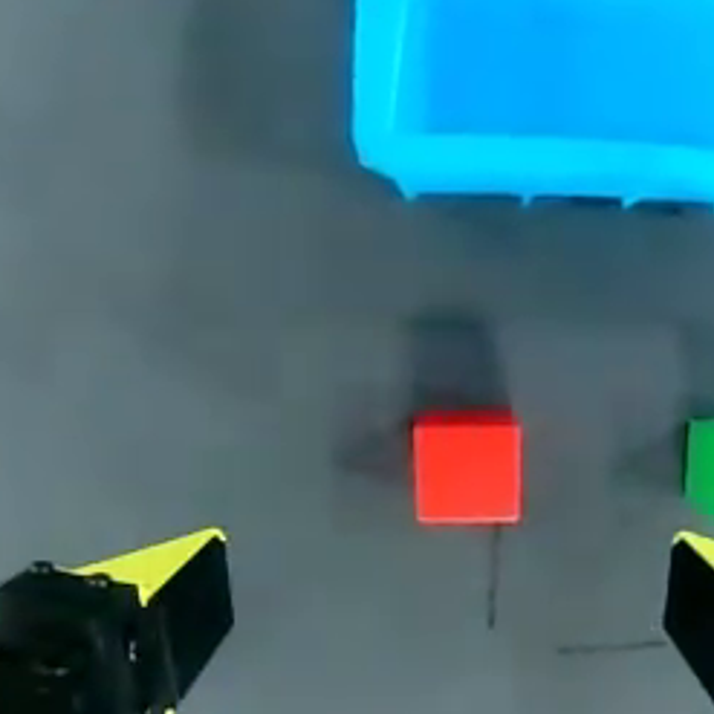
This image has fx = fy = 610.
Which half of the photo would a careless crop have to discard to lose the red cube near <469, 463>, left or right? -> Right.
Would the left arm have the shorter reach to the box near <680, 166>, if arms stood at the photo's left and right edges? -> No.
